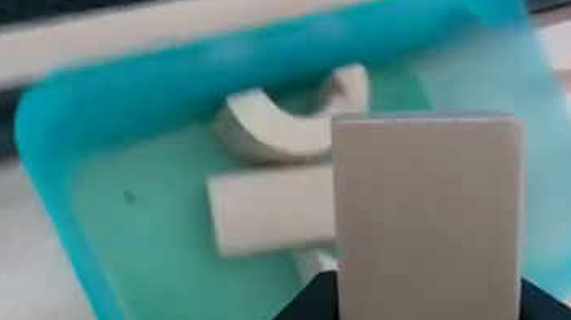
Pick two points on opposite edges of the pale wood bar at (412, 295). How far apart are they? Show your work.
Real span ≈ 2.9 cm
Edge pixels: (339, 297), (520, 293)
Apparent span = √((520 - 339)² + (297 - 293)²) = 181 px
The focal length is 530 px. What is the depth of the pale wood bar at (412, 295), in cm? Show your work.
Depth = focal length · real span / apparent span = 530 · 2.9 / 181 = 8.5 cm
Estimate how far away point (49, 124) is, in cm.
13.0
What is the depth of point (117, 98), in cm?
15.2
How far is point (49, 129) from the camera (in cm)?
13.2
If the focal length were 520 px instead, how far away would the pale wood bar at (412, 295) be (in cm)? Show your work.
Depth = focal length · real span / apparent span = 520 · 2.9 / 181 = 8.3 cm
